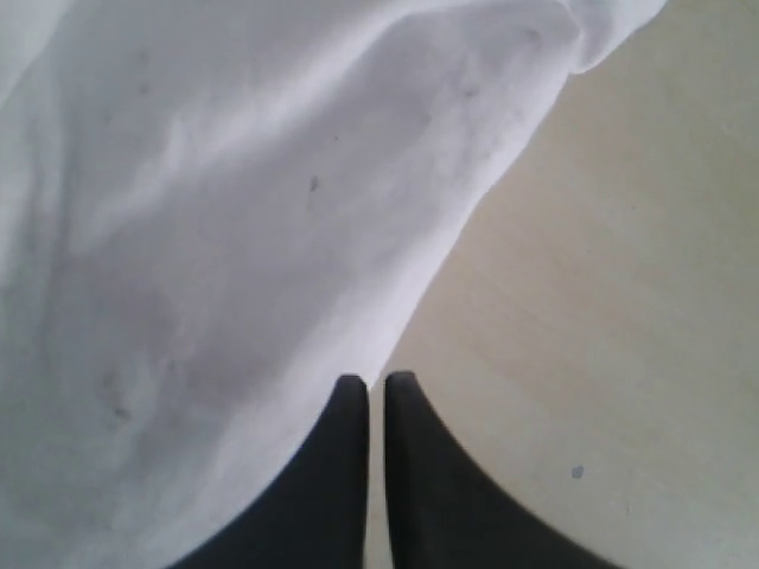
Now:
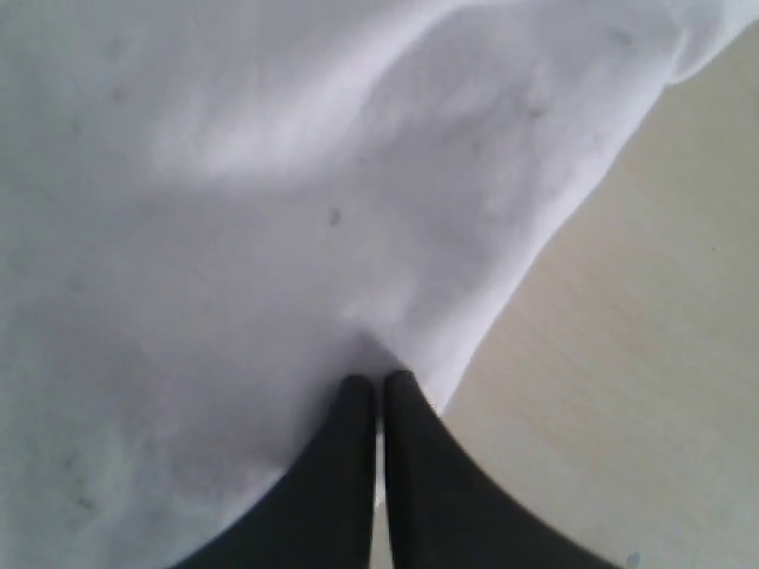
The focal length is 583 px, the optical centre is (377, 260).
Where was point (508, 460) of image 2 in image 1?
[460, 387]
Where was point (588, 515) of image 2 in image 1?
[534, 433]
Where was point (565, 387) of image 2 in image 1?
[508, 321]
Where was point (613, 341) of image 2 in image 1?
[549, 280]
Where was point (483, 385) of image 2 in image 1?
[436, 322]
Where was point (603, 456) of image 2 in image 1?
[544, 381]
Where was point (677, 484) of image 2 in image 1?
[612, 404]
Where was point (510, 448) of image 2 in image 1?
[462, 376]
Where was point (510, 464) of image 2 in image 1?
[463, 390]
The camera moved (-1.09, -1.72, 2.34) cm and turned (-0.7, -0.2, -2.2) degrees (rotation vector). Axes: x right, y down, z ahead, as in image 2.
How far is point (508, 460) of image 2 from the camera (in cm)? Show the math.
Match in image 1: (460, 387)
Lens distortion: small
Corrected for the turn = (460, 387) rotated by (0.7, 0.2, 2.2) degrees = (457, 383)
Parallax in y = 383 - 460 = -77 px
Pixels from centre = 383 - 260 = 123 px
Depth = (focal length × move down - pixels from centre × move ahead) / parallax = (583 × (-1.72) - 123 × 2.34) / (-77) = (-1002.76 - 287.82) / (-77) = -1290.58 / (-77) = 16.8 cm
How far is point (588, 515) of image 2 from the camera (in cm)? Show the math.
Match in image 1: (534, 433)
Lens distortion: small
Corrected for the turn = (534, 433) rotated by (0.7, 0.2, 2.2) degrees = (529, 431)
Parallax in y = 431 - 515 = -84 px
Pixels from centre = 431 - 260 = 171 px
Depth = (focal length × move down - pixels from centre × move ahead) / parallax = (583 × (-1.72) - 171 × 2.34) / (-84) = (-1002.76 - 400.14) / (-84) = -1402.9 / (-84) = 16.7 cm
